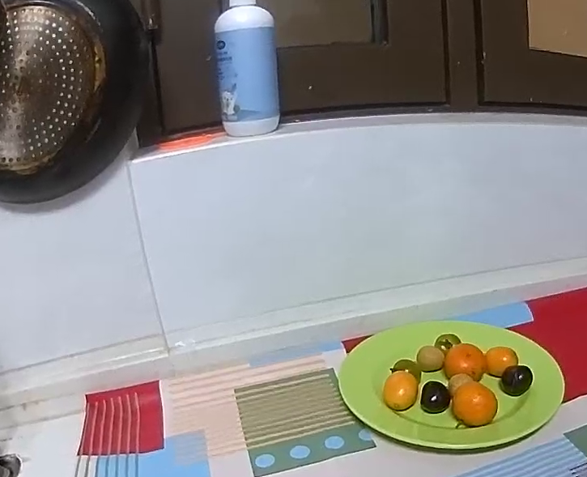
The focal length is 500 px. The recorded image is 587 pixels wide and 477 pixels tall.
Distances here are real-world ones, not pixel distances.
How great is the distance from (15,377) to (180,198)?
0.908ft

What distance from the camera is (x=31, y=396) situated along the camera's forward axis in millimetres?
484

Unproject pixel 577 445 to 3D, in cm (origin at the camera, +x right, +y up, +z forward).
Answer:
(24.1, -16.7, 34.5)

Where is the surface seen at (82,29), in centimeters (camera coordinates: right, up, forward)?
(-18.4, 18.9, 38.1)

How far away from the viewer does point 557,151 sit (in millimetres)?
552

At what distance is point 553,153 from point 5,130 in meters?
0.594

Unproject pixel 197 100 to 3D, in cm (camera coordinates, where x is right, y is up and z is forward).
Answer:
(-10.6, 15.3, 52.7)

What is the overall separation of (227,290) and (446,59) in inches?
14.90

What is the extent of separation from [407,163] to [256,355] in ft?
0.861

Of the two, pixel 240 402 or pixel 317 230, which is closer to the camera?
pixel 240 402

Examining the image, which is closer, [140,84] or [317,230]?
[140,84]

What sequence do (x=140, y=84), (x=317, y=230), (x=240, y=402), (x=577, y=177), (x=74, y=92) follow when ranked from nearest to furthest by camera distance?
(x=74, y=92) < (x=140, y=84) < (x=240, y=402) < (x=317, y=230) < (x=577, y=177)

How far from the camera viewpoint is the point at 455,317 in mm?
561

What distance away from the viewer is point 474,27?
0.563 meters

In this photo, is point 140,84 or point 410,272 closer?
point 140,84

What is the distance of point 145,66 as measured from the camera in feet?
1.414

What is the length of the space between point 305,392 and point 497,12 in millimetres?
518

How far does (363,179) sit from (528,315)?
0.263 metres

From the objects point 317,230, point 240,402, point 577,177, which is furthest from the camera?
point 577,177

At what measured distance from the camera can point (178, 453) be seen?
41.0 cm

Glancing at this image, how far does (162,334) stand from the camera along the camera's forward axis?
51.7cm

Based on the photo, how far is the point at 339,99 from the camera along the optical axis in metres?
0.559

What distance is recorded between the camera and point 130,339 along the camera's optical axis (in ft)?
1.675
